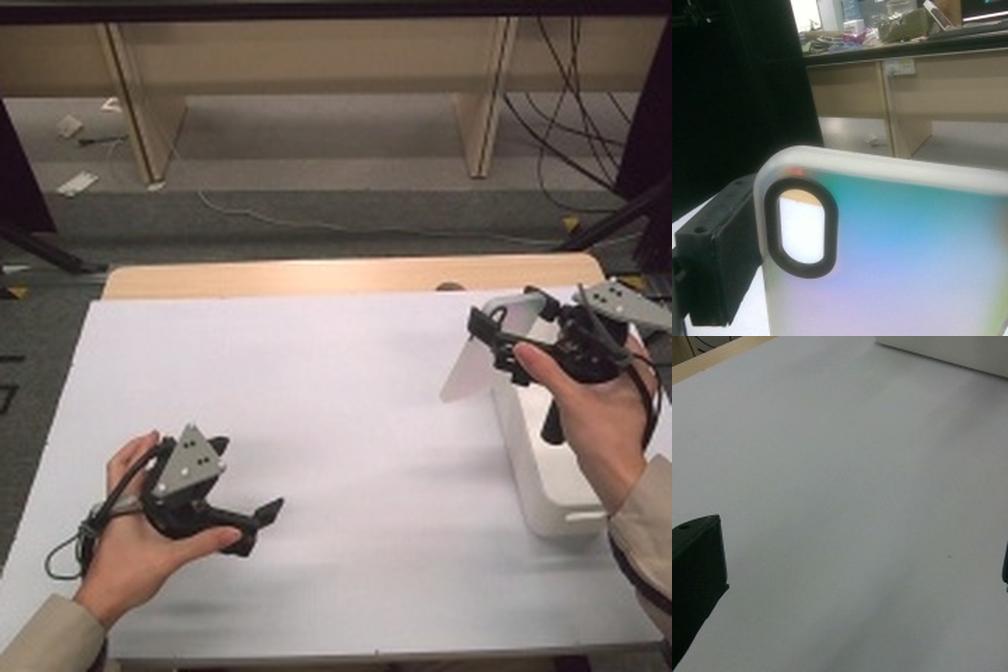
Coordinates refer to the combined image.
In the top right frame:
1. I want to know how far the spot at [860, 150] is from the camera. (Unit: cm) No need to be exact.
~232cm
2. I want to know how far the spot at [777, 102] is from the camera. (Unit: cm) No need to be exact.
~157cm
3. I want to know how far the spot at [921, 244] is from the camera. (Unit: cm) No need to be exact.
~8cm
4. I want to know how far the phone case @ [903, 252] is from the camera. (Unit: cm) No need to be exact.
~8cm
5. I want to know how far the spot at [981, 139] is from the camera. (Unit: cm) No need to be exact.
~209cm
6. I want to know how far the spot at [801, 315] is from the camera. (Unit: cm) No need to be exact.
~9cm
